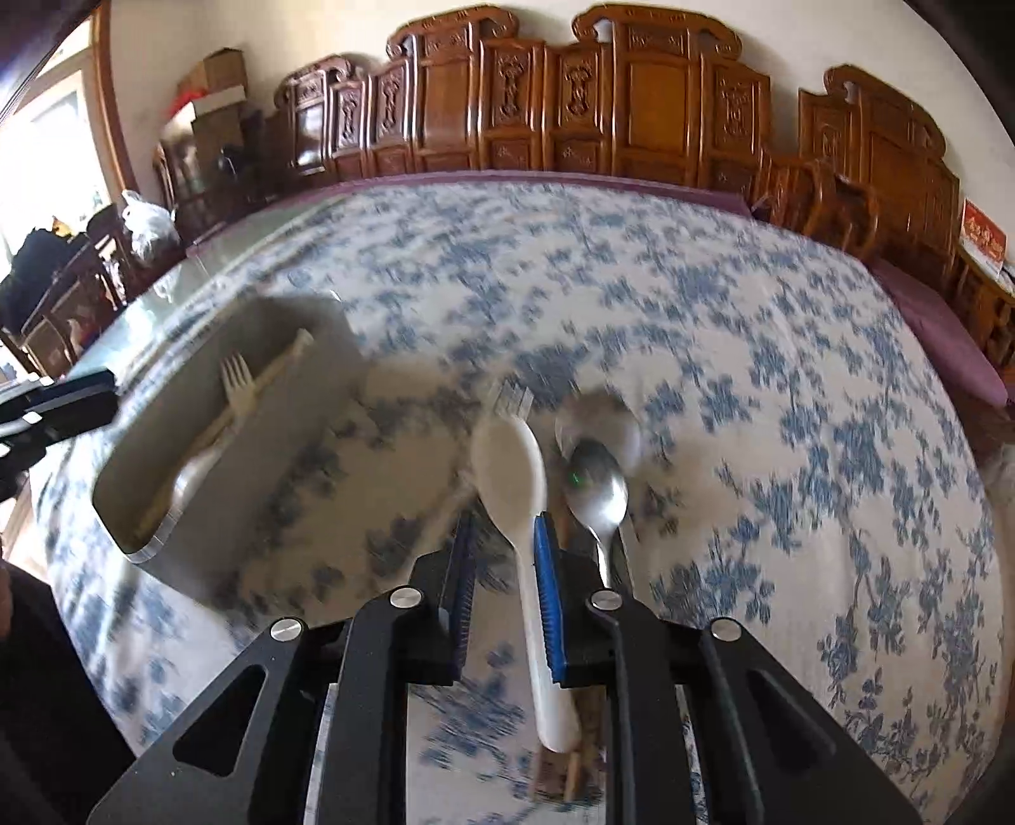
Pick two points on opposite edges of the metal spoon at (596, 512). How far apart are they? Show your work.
Physical size ~ 2.4 cm
Endpoints: (578, 521), (628, 499)
Size in pixels = sqrt((628 - 578)**2 + (521 - 499)**2) = 55 px
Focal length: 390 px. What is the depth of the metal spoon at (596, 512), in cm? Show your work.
Distance = focal length * physical size / size in pixels = 390 * 2.4 / 55 = 17.0 cm
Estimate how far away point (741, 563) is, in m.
0.15
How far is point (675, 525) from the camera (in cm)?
17.2
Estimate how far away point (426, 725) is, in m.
0.12
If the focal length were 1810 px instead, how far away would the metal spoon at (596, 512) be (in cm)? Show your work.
Distance = focal length * physical size / size in pixels = 1810 * 2.4 / 55 = 79.0 cm
